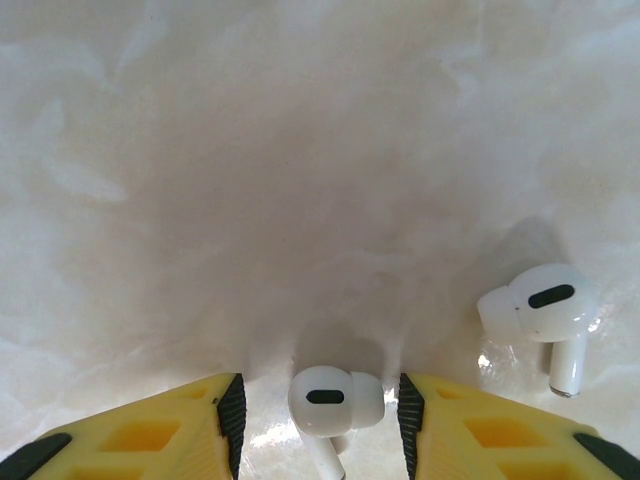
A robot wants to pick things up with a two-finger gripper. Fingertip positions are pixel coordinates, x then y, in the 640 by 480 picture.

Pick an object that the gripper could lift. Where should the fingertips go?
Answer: [[481, 238], [571, 362]]

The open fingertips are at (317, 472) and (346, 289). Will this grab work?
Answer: Yes

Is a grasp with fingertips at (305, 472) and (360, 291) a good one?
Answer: Yes

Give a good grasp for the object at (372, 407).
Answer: [[329, 447], [343, 321]]

